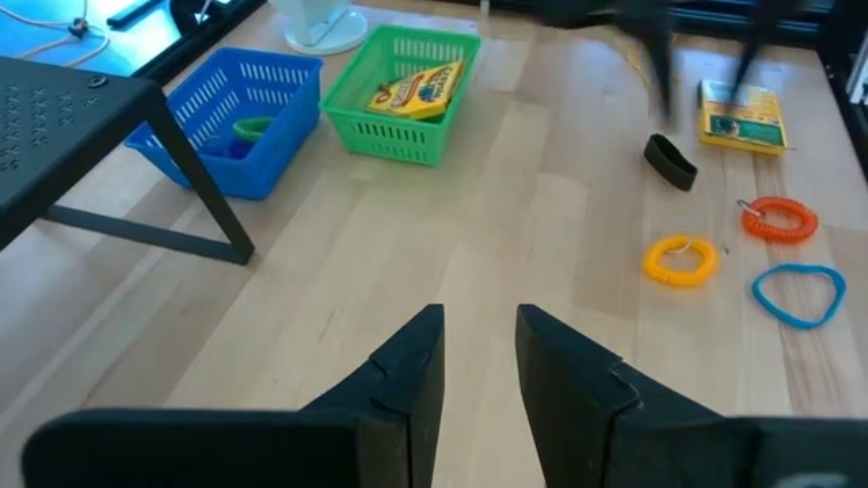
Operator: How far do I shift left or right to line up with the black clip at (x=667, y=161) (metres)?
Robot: 0.191 to the right
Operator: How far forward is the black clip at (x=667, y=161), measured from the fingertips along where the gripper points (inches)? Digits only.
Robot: 11.5
